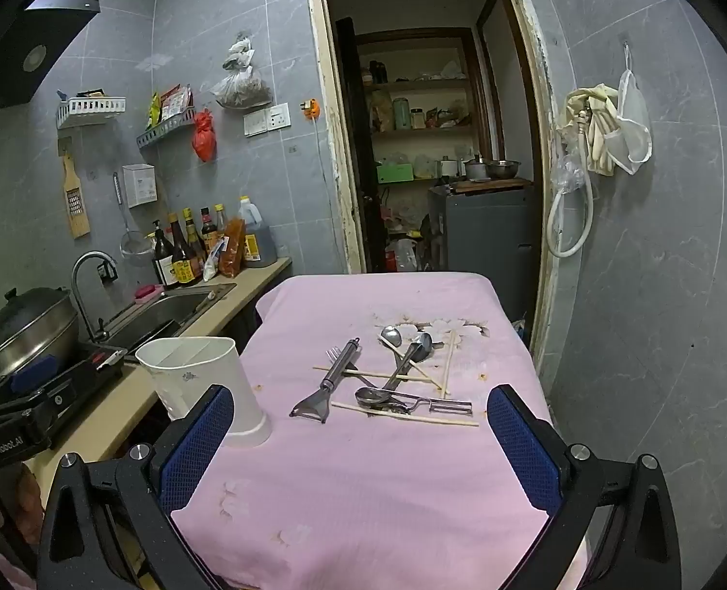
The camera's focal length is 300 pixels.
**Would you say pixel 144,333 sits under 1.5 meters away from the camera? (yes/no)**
Yes

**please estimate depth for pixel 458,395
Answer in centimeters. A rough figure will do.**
Looks like 35 centimeters.

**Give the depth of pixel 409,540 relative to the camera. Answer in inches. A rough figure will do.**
It's about 8 inches away.

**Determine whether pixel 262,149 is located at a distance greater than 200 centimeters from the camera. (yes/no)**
No

